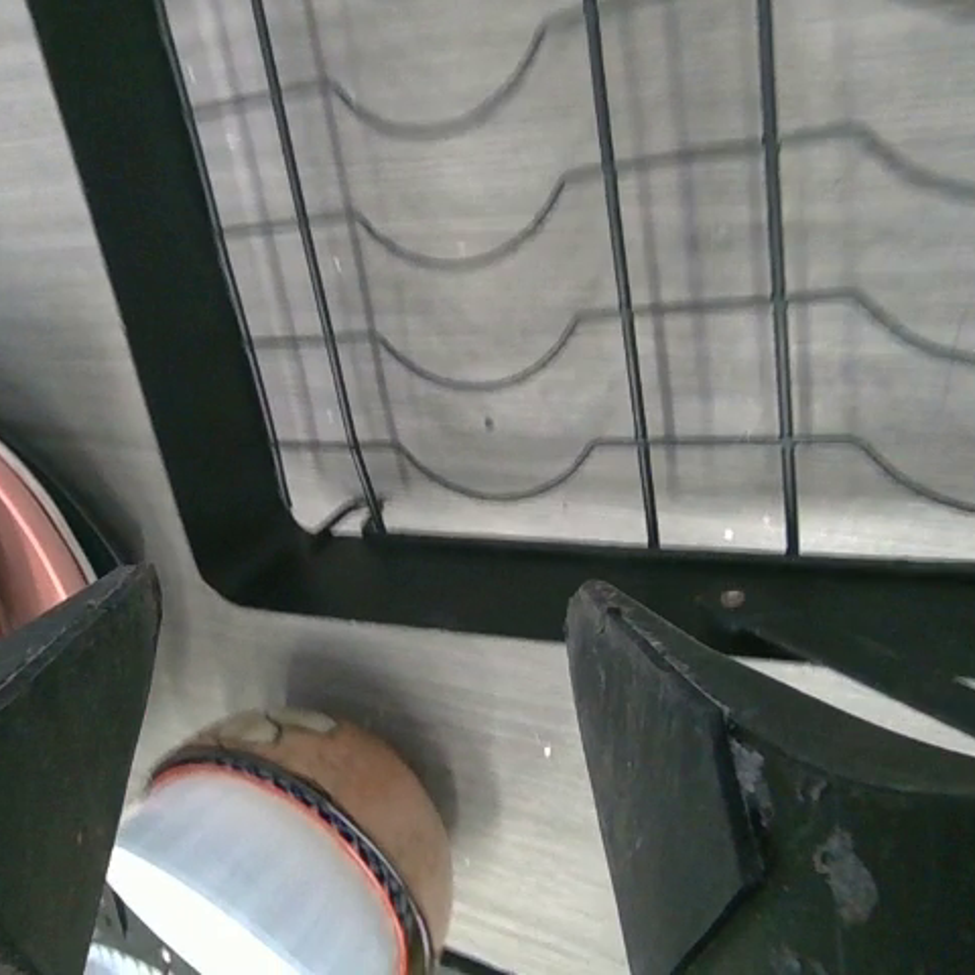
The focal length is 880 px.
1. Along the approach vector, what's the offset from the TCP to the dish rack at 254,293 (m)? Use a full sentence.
Moving straight along its axis, the tool tip reaches the level of the dish rack at 254,293 after 0.165m.
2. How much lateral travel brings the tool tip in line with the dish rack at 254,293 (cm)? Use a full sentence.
Relative to the jaws, the side-to-side position of the dish rack at 254,293 is 4.0cm left.
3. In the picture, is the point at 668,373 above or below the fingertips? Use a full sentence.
The point at 668,373 appears above the fingertips in the picture.
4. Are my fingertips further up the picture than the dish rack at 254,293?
No.
